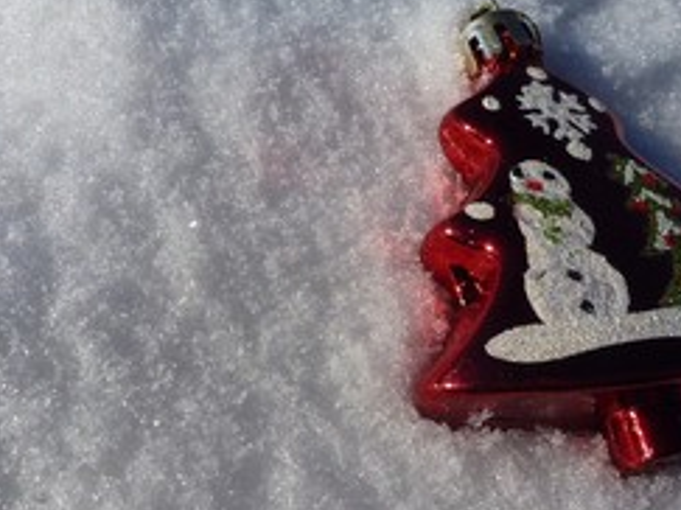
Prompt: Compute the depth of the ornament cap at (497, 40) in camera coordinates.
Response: 16.5 inches

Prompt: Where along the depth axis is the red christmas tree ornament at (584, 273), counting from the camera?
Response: 14.9 inches

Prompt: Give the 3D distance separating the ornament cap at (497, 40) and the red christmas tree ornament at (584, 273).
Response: 2.4 inches

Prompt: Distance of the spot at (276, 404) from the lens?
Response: 14.7 inches

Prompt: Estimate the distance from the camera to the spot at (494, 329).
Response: 14.6 inches

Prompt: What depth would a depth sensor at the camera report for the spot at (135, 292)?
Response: 15.0 inches

